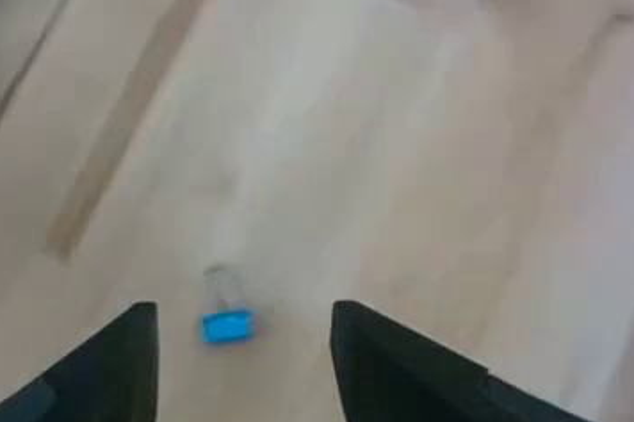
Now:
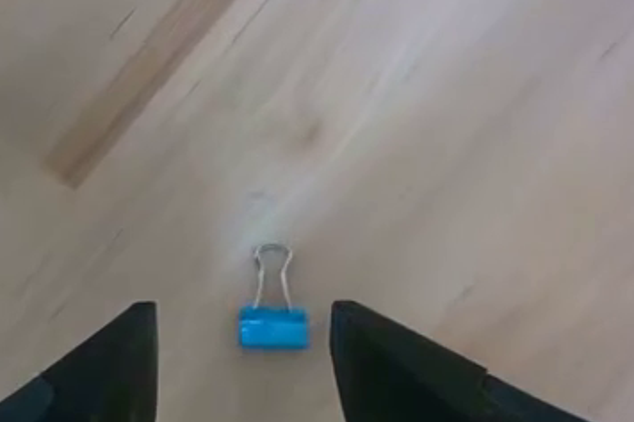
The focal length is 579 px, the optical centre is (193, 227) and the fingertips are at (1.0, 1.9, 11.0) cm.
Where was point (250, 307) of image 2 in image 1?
[211, 314]
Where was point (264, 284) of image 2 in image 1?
[219, 294]
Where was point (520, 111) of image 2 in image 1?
[369, 134]
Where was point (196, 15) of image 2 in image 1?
[127, 120]
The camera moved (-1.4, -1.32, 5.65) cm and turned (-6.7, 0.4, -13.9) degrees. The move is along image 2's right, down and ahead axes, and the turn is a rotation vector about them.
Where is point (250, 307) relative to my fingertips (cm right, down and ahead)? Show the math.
In image 1: (211, 314)
Lens distortion: small
With the camera's turn undone = (211, 314) rotated by (6.7, -0.4, 13.9) degrees = (194, 248)
Shift in y = 248 - 307 = -59 px
Pixels from centre = 248 - 227 = 21 px
Depth = (focal length × move down - pixels from centre × move ahead) / shift = (579 × (-1.32) - 21 × 5.65) / (-59) = (-764.28 - 118.65) / (-59) = -882.93 / (-59) = 15.0 cm
Right of the camera = (x - centre x) × depth / focal length = (250 - 193) × 15.0 / 579 = 1.5 cm
Down from the camera = (y - centre y) × depth / focal length = (307 - 227) × 15.0 / 579 = 2.1 cm
Offset = (right, down, depth) - fingertips = (1.5, 2.1, 15.0) - (1.0, 1.9, 11.0) = (0.5, 0.2, 4.0) cm
If I closed now, would that point be between the fingertips? no
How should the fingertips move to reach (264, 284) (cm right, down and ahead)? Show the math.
In image 1: (219, 294)
Lens distortion: small
With the camera's turn undone = (219, 294) rotated by (6.7, -0.4, 13.9) degrees = (206, 230)
Shift in x = 206 - 264 = -58 px
Pixels from centre = 206 - 193 = 13 px
Depth = (focal length × move right - pixels from centre × move ahead) / shift = (579 × (-1.4) - 13 × 5.65) / (-58) = (-810.6 - 73.45) / (-58) = -884.05 / (-58) = 15.2 cm
Right of the camera = (x - centre x) × depth / focal length = (264 - 193) × 15.2 / 579 = 1.9 cm
Down from the camera = (y - centre y) × depth / focal length = (284 - 227) × 15.2 / 579 = 1.5 cm
Offset = (right, down, depth) - fingertips = (1.9, 1.5, 15.2) - (1.0, 1.9, 11.0) = (0.9, -0.4, 4.2) cm
If I closed now, would that point be between the fingertips? no
